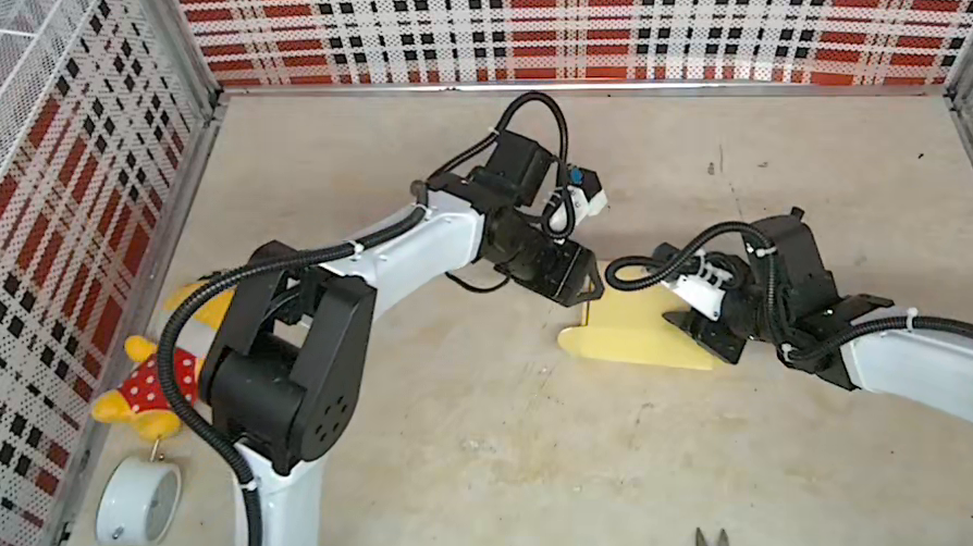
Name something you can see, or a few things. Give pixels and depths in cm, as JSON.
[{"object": "white wire mesh basket", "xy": [20, 16], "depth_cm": 78.1}, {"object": "white alarm clock", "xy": [139, 501], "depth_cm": 77.8}]
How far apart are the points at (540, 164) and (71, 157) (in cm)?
56.9
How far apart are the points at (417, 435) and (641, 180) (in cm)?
45.6
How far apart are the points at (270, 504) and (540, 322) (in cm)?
45.4
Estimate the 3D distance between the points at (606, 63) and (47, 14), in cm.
76.9
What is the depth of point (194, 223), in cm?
109.1
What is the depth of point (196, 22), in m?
1.171
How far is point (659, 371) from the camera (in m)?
0.933
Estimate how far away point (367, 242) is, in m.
0.600
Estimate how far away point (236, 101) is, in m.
1.243
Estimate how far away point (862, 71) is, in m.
1.259
